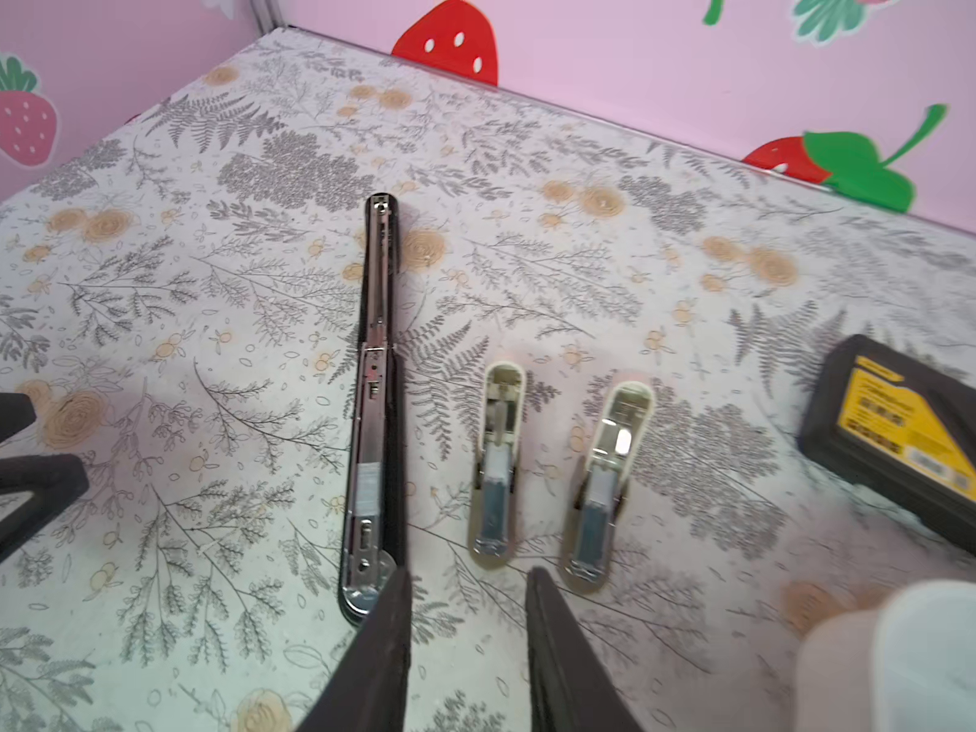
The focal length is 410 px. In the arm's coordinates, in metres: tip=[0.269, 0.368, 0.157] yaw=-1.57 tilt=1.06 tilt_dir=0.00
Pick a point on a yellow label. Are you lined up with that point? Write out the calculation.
Yellow label: at (865, 362)
Where the gripper would land, going straight down: (466, 628)
Offset right in the image ≈ 0.255 m
Offset up in the image ≈ 0.131 m
Image right, in the arm's axes = (cos(yaw), sin(yaw)) = (cos(-1.57), sin(-1.57)) = (0.001, -1.000)
Image up, in the arm's axes = (-sin(yaw), cos(yaw)) = (1.000, 0.001)
Move = offset right × image right + offset up × image up = 0.255 × (0.001, -1.000) + 0.131 × (1.000, 0.001) = (0.131, -0.255) m
New position = tip + move = (0.269, 0.368) + (0.131, -0.255) = (0.400, 0.113) m
Distance to move = √(0.131² + (-0.255)²) = 0.287 m
Lined up (within 0.02 m)? 0.287 ≥ 0.02, so no
